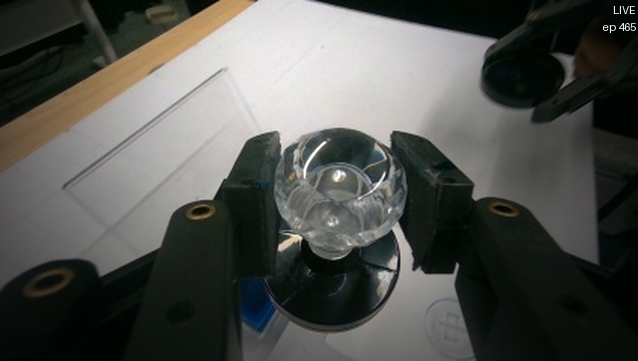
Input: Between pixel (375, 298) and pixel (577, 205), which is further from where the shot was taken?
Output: pixel (577, 205)
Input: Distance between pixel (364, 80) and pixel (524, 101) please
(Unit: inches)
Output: 8.1 inches
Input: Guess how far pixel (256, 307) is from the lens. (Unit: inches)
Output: 8.3 inches
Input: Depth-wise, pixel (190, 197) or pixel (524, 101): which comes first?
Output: pixel (524, 101)
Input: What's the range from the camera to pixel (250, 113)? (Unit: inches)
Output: 10.9 inches
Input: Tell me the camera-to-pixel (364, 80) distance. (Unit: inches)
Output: 15.8 inches
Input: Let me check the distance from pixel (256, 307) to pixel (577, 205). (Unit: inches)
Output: 11.1 inches
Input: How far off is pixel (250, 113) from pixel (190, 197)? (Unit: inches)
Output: 3.6 inches
